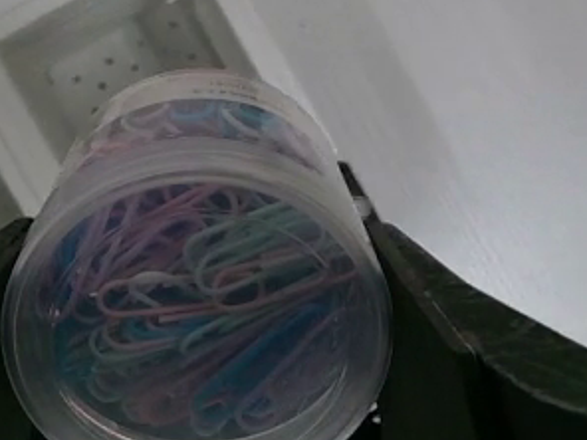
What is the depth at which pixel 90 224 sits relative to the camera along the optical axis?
4.68 inches

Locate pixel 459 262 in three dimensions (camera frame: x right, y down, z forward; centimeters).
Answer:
(8.5, 2.1, 41.4)

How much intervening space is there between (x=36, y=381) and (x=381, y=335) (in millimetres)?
56

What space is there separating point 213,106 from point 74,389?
5.4 cm

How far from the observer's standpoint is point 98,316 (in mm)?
125

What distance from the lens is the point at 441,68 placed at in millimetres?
404

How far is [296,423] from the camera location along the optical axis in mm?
134

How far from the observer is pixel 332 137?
0.400 metres

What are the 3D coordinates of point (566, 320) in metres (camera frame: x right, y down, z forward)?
(0.143, 0.052, 0.426)

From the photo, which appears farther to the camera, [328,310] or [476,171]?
[476,171]

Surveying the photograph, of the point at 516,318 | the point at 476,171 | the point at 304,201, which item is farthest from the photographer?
the point at 476,171

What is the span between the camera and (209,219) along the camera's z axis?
0.397ft

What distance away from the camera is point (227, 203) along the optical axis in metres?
0.120

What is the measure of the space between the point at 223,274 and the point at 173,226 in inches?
0.44

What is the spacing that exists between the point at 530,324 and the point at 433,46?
0.325m

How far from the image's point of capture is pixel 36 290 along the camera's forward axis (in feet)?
0.394

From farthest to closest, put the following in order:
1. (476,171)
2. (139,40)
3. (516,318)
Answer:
(476,171)
(139,40)
(516,318)

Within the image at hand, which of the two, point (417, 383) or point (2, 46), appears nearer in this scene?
point (417, 383)

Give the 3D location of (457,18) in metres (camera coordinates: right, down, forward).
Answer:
(0.085, -0.105, 0.403)

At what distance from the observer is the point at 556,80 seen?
0.414m

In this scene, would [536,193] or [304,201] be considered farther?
[536,193]

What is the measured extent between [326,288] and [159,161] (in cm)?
3.4

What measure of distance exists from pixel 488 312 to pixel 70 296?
0.064 metres
